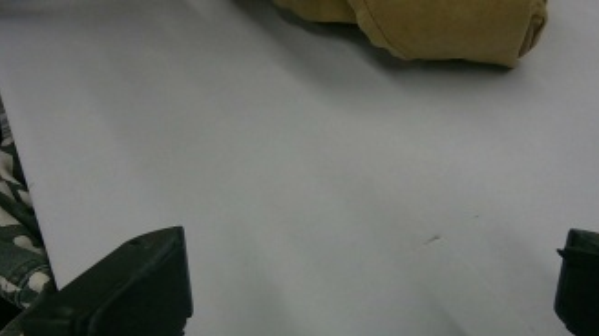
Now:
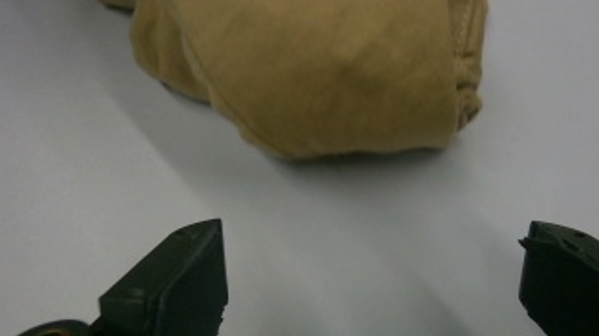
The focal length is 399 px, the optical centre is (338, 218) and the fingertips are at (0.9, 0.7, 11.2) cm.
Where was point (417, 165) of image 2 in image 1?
[485, 84]
